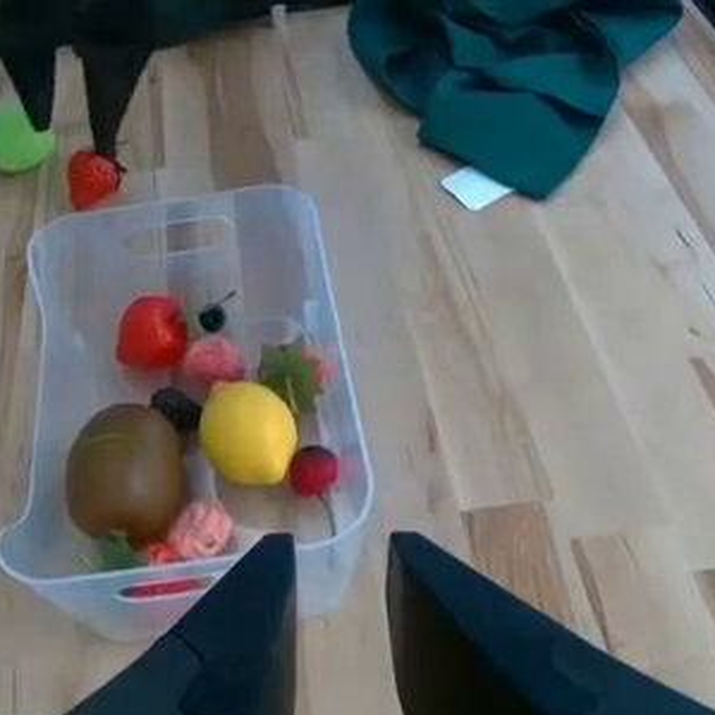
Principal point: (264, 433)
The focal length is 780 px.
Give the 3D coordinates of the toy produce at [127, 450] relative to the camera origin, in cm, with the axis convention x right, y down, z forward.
-6.2, 0.7, 33.0
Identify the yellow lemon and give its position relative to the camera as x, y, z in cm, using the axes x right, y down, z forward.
-1.0, 0.2, 34.1
